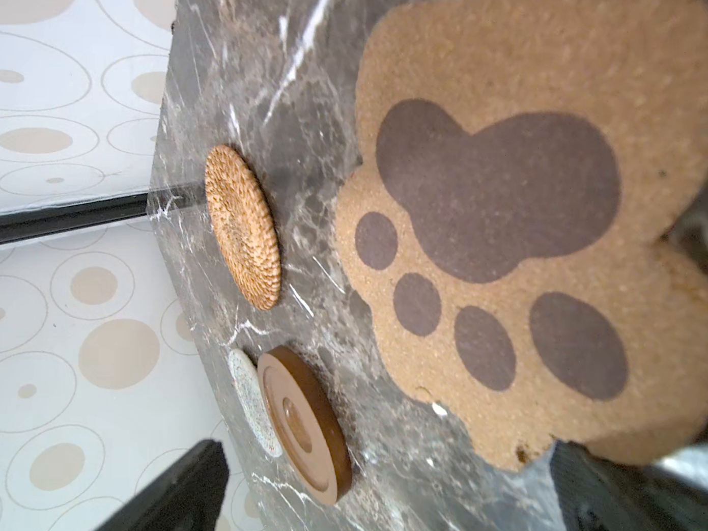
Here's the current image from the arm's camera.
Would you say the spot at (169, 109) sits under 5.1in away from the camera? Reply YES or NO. NO
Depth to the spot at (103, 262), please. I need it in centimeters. 61.5cm
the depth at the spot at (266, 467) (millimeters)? 432mm
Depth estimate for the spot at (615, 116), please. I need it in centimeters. 5.8cm
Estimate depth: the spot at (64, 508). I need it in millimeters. 549mm
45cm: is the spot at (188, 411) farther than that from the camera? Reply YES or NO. YES
